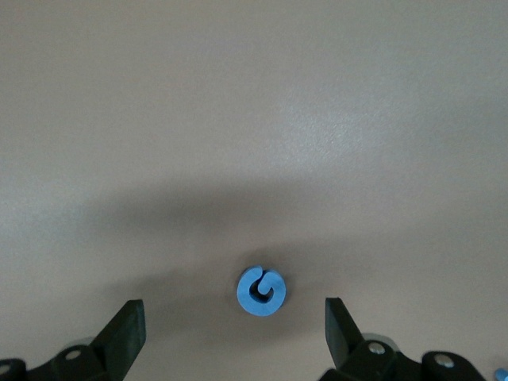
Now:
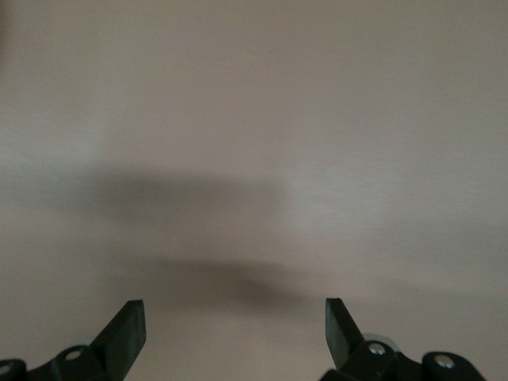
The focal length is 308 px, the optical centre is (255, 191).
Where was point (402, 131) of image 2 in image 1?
[17, 38]
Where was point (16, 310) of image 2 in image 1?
out of view
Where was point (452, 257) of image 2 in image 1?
[122, 146]
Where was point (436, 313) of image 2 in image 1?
[129, 207]
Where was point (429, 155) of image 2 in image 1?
[55, 52]
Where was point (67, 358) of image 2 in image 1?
on the gripper
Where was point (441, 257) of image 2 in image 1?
[111, 150]
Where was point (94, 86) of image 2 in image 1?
out of view
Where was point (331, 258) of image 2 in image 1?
[6, 193]
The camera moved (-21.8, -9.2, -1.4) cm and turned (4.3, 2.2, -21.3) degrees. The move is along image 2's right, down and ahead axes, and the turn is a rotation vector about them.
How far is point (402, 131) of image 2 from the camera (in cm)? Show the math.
Match in image 1: (17, 38)
Lens distortion: small
Corrected for the turn = (17, 38) rotated by (-4.3, -2.2, 21.3) degrees = (76, -14)
Parallax in x = 76 - 402 = -326 px
Pixels from centre = 76 - 255 = -179 px
Depth = (focal length * move right - pixels from centre * move ahead) / parallax = (308 * (-21.8) - (-179) * (-1.4)) / (-326) = (-6714.4 - 250.6) / (-326) = -6965 / (-326) = 21.4 cm
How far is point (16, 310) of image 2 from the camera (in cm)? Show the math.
Match in image 1: out of view, so can't triangulate
Estimated depth ~ 21.0 cm
